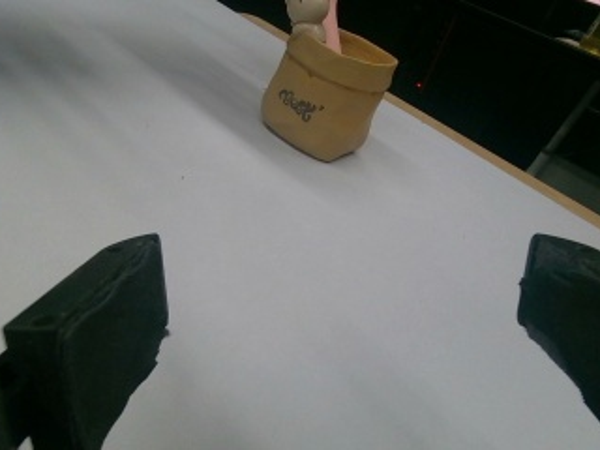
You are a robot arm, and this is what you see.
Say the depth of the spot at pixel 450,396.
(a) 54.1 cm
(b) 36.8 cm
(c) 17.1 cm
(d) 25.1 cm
(c)
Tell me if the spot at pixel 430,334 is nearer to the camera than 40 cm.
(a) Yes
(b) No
(a)
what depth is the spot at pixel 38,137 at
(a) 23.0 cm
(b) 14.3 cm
(a)
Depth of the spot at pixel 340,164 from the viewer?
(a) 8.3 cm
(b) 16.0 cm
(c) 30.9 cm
(c)
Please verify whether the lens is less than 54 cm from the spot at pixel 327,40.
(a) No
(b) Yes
(b)
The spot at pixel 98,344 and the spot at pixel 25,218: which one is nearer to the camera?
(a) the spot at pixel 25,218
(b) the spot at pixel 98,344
(b)
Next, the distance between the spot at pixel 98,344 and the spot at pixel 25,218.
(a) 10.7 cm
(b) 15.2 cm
(b)
